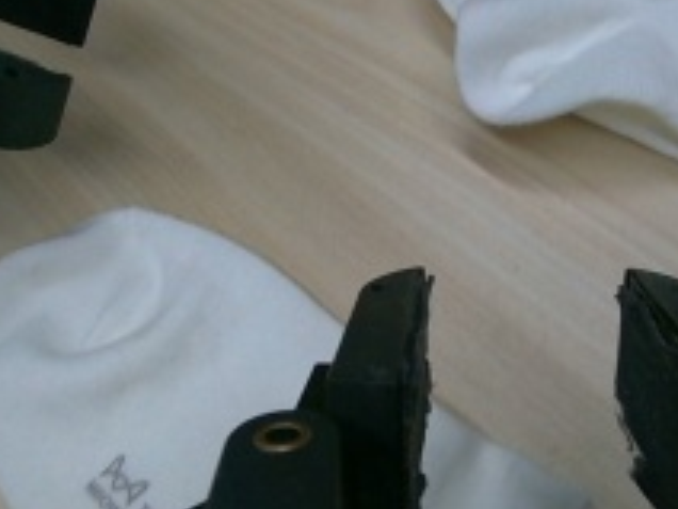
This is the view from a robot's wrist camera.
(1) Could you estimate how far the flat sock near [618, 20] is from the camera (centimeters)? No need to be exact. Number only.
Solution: 18
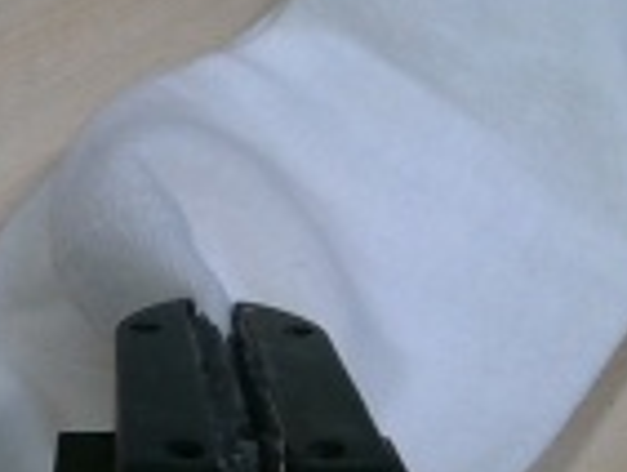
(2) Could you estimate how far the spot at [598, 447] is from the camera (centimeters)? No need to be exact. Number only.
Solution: 16
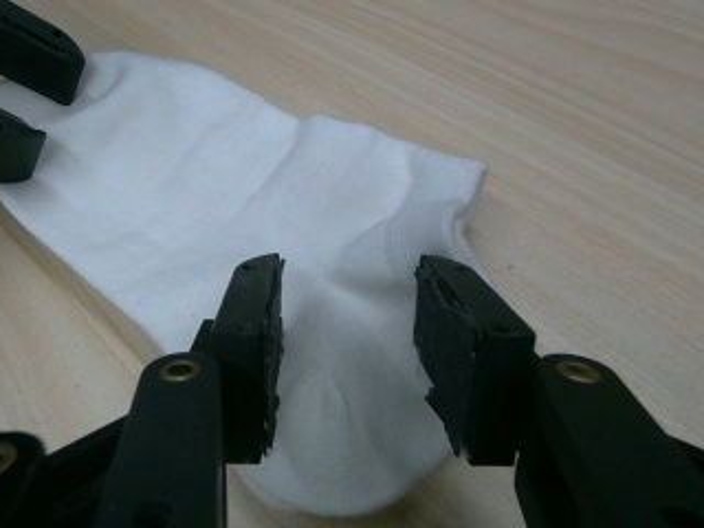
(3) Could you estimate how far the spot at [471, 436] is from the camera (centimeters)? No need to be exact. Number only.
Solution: 7
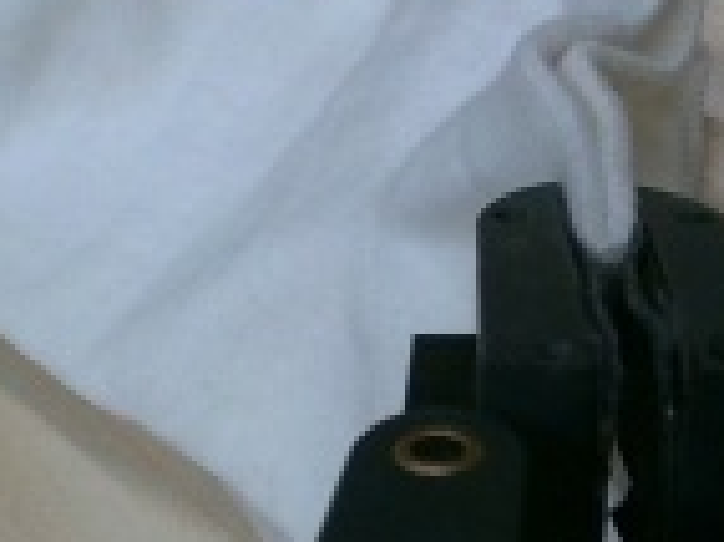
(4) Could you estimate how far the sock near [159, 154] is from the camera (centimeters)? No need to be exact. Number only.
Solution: 18
